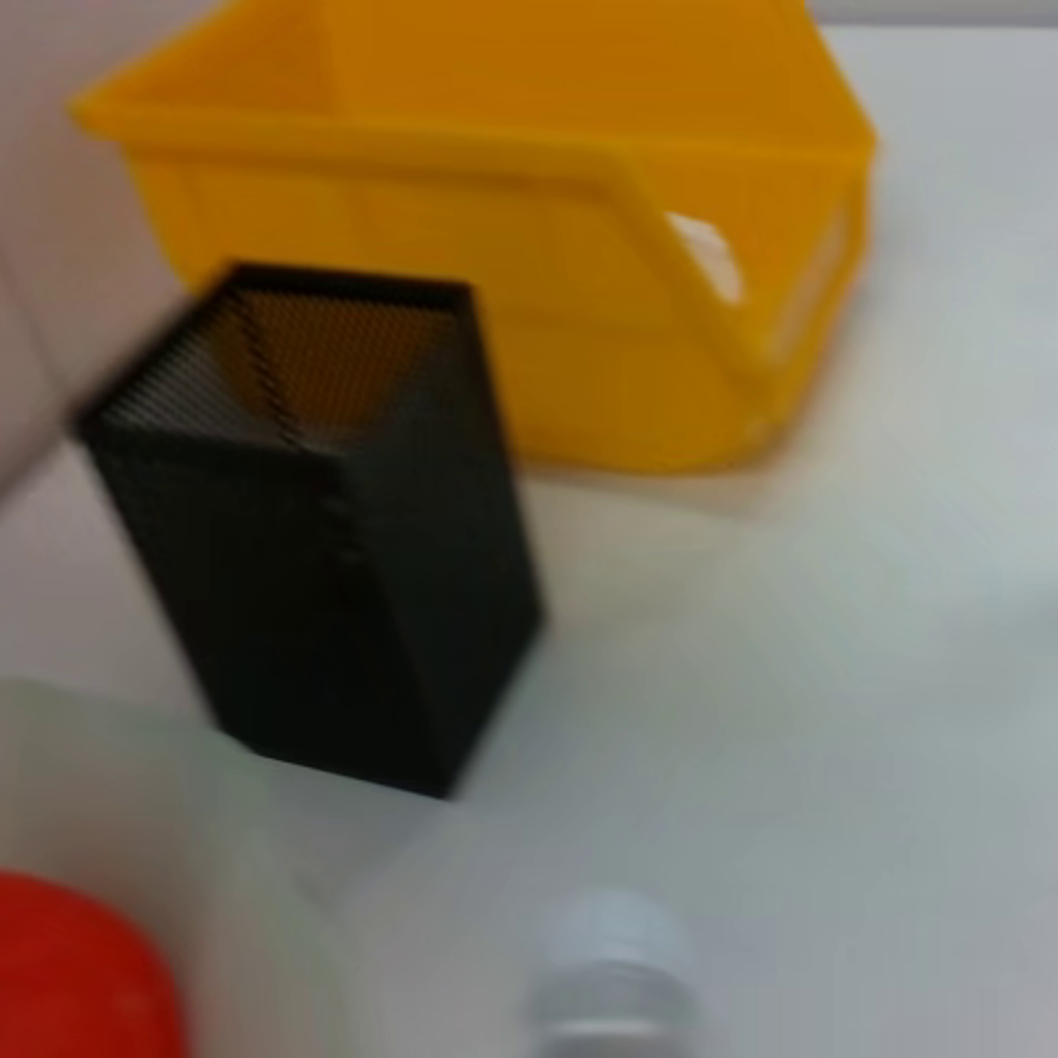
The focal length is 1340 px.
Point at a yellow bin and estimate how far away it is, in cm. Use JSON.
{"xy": [512, 148], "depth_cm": 36.1}
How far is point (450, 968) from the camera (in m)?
0.308
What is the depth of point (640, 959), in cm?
30.4
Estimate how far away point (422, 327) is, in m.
0.337
